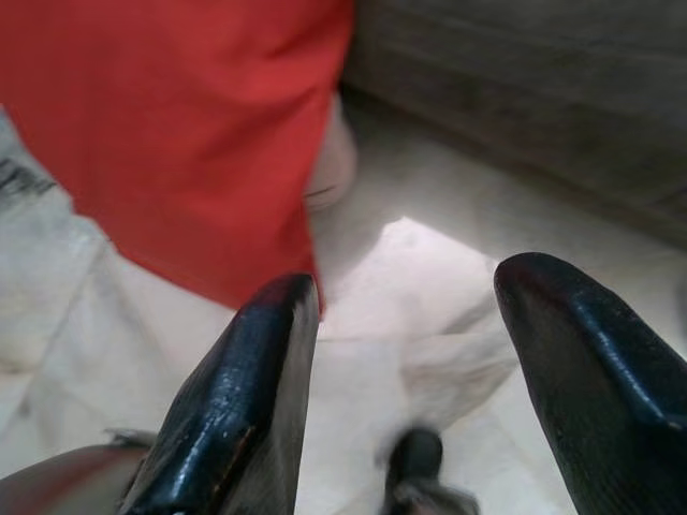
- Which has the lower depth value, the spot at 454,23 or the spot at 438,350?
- The spot at 454,23.
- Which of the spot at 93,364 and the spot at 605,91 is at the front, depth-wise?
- The spot at 605,91.
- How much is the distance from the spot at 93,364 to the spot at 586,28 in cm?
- Roughly 81.9 centimeters.
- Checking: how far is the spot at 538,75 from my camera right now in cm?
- Roughly 27.7 centimeters.
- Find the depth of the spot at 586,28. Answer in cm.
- Roughly 24.9 centimeters.
